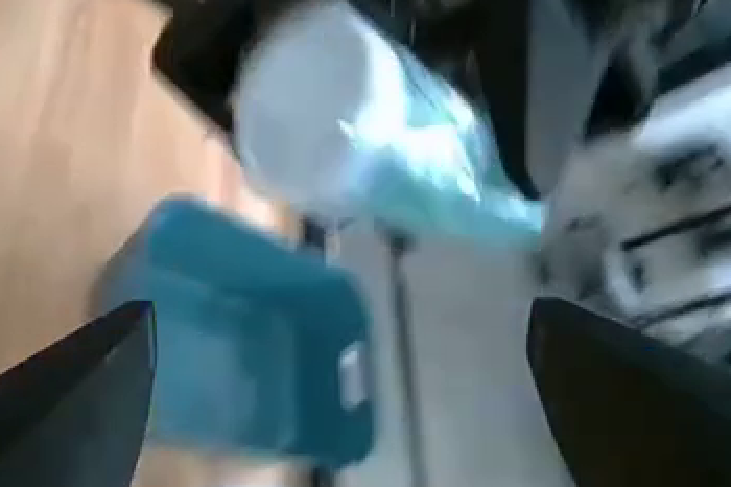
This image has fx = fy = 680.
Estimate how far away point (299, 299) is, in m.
0.528
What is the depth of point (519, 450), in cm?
245.7
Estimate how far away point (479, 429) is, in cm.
233.1
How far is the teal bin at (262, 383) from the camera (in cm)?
47.4
